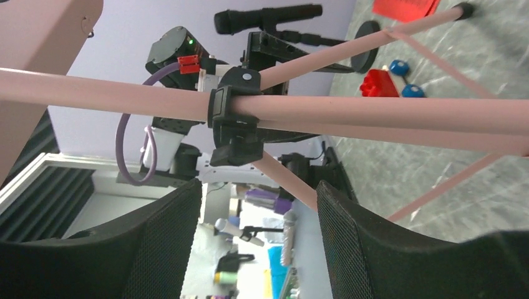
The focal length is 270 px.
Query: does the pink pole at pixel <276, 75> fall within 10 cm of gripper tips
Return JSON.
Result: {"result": true}
